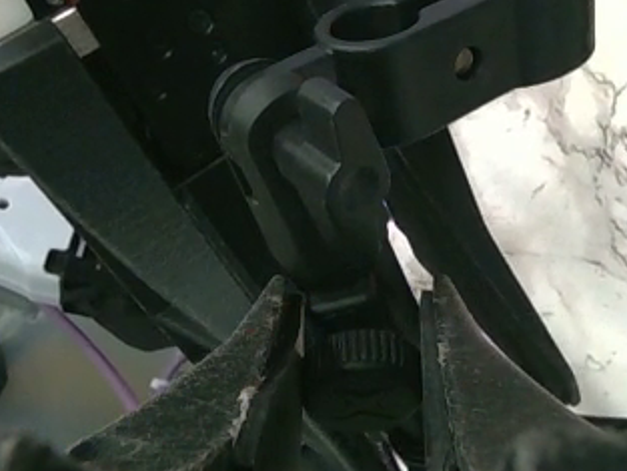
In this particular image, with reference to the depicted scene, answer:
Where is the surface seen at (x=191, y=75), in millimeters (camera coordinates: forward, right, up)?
(168, -25, 34)

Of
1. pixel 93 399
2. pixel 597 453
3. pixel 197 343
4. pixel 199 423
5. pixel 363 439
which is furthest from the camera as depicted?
pixel 93 399

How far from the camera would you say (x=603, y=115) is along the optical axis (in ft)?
1.30

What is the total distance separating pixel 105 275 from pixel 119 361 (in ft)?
0.78

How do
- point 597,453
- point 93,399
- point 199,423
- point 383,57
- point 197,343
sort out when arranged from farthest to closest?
point 93,399 → point 197,343 → point 383,57 → point 199,423 → point 597,453

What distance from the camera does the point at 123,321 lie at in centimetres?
44.1

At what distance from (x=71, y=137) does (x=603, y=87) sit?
1.075 feet

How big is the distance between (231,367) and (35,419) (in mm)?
661

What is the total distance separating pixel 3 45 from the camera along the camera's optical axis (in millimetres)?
152

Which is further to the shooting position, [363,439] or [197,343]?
[197,343]

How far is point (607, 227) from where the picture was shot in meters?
0.37

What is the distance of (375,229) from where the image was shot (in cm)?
12.5

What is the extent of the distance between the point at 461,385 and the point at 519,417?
1.1cm

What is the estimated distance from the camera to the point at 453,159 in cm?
16.7

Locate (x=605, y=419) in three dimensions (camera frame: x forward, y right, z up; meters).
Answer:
(0.335, 0.128, -0.081)

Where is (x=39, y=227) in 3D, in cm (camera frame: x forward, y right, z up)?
(42.1, -13.9, 0.5)

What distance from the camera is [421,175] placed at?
16.5 centimetres

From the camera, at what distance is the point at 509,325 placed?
6.49 inches

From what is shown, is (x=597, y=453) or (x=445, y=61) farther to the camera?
(x=445, y=61)

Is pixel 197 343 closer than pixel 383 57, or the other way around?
pixel 383 57

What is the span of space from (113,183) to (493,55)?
77 mm

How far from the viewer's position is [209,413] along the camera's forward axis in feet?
0.28

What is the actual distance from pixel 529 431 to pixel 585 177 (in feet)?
1.12
